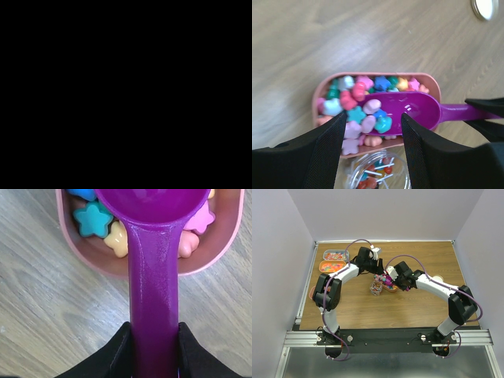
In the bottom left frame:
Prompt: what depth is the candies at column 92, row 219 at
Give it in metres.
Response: 0.178 m.

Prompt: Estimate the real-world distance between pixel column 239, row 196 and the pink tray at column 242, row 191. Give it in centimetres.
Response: 0.3 cm.

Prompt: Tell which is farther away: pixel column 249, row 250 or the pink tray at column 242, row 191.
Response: Pixel column 249, row 250.

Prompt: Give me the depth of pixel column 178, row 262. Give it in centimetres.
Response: 18.2 cm.

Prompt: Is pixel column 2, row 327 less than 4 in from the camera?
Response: No.

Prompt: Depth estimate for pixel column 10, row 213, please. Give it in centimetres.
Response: 18.8 cm.

